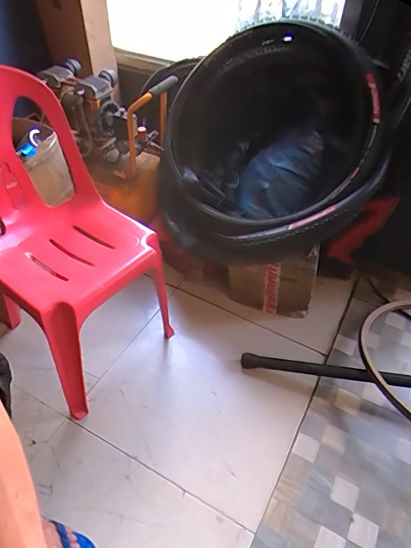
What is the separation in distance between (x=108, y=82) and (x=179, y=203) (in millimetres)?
479

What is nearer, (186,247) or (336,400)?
(336,400)

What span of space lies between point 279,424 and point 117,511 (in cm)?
48.4

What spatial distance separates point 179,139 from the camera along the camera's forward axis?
1.453m

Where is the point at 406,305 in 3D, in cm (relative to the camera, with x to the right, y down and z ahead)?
(69.8, 10.8, 147.1)

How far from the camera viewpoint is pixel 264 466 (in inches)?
44.36

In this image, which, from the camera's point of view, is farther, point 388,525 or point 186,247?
point 186,247

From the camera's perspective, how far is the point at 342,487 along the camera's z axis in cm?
110.0

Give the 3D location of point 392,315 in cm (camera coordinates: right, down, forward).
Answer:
(64.5, 14.2, 145.8)

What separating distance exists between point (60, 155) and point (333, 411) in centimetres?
117.0

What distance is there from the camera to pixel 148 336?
1413mm

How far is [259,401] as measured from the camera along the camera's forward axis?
1.260m

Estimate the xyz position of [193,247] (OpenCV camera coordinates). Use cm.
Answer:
(-4.0, -8.7, 140.0)

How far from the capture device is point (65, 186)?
143.4cm

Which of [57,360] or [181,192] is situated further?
[181,192]

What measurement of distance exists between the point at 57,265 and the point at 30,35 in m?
1.044

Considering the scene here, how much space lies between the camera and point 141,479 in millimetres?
1109

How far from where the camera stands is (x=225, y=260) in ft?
4.466

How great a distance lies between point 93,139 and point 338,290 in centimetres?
105.0

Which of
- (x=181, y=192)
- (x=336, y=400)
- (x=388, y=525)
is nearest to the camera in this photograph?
(x=388, y=525)

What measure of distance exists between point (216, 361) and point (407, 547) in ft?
2.234

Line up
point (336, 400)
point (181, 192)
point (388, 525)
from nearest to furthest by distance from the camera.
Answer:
point (388, 525) → point (336, 400) → point (181, 192)

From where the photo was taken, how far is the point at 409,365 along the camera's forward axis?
133.9cm
